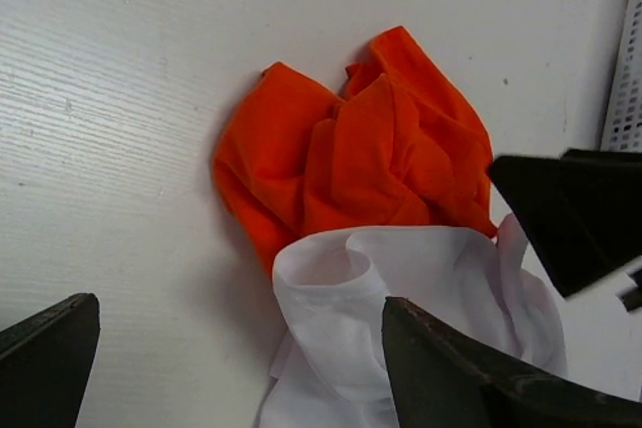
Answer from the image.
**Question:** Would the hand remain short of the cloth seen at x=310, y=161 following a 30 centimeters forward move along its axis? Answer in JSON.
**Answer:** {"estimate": false}

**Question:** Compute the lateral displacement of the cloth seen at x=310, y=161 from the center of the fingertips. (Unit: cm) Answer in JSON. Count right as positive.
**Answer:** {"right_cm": 3.7}

